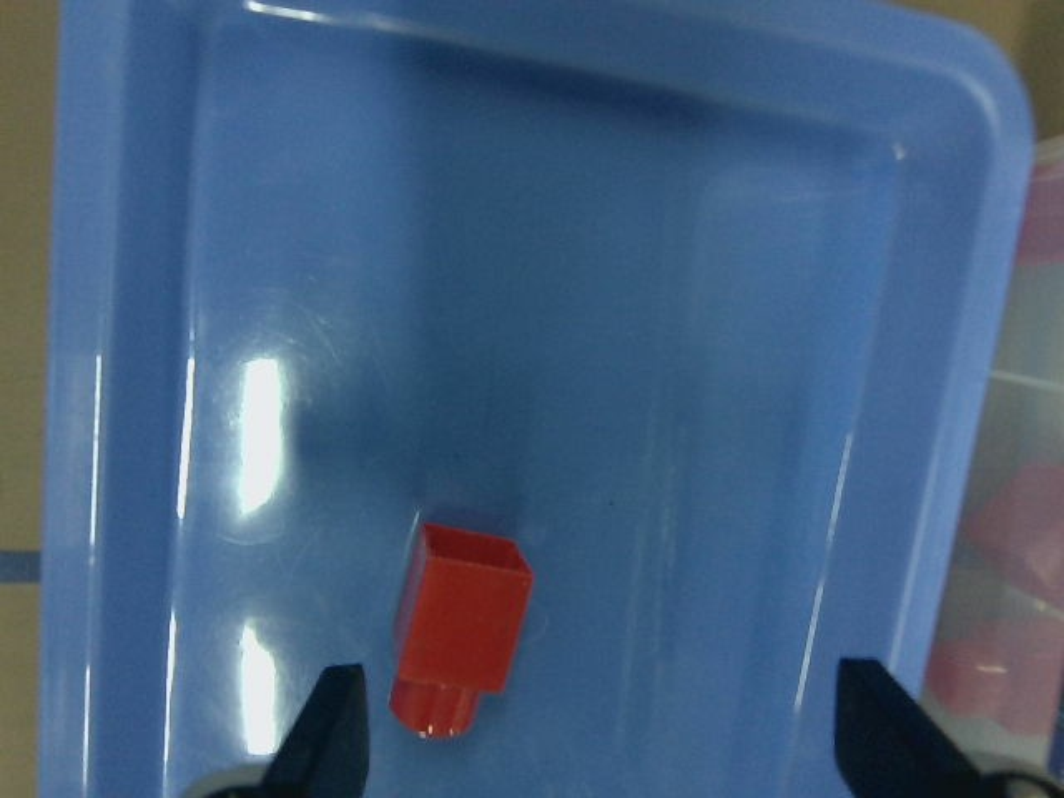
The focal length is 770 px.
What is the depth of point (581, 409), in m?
0.244
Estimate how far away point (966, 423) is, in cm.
24.6
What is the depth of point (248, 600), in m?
0.230
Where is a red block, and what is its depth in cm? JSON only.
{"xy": [467, 591], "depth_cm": 21.2}
